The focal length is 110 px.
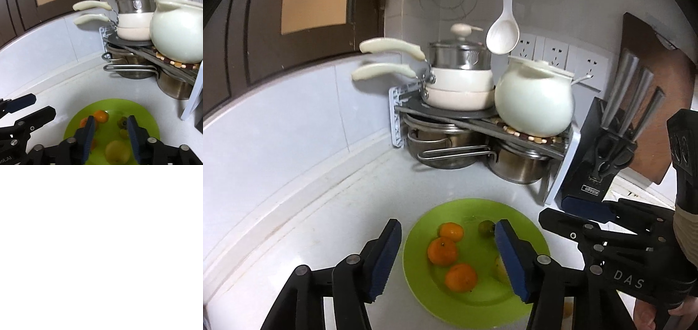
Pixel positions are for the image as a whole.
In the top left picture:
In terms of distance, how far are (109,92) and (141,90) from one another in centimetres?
10.4

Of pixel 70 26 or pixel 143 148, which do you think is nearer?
pixel 143 148

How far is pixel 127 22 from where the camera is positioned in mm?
298

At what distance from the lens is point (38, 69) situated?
1.406ft

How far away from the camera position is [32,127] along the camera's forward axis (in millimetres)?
96

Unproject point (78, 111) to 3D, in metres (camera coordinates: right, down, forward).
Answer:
(-0.069, 0.086, 0.331)

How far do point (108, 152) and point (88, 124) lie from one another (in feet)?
0.385

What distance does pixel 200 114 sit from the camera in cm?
21.3

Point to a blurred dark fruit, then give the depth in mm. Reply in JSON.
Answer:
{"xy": [122, 122], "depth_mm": 242}

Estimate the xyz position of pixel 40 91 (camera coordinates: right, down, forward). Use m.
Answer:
(-0.272, 0.038, 0.459)

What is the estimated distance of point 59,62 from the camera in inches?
17.98

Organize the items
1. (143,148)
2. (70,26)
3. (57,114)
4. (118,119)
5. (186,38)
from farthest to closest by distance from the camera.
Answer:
1. (70,26)
2. (57,114)
3. (118,119)
4. (186,38)
5. (143,148)

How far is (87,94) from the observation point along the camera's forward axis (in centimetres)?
38.3

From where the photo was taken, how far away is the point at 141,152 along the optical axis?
64 millimetres

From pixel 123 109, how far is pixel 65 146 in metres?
0.235

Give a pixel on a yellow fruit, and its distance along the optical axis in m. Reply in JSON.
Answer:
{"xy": [117, 152], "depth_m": 0.170}

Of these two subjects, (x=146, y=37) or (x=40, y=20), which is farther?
(x=40, y=20)

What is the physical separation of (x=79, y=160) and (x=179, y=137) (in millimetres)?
242

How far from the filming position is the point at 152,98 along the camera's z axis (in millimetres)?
305
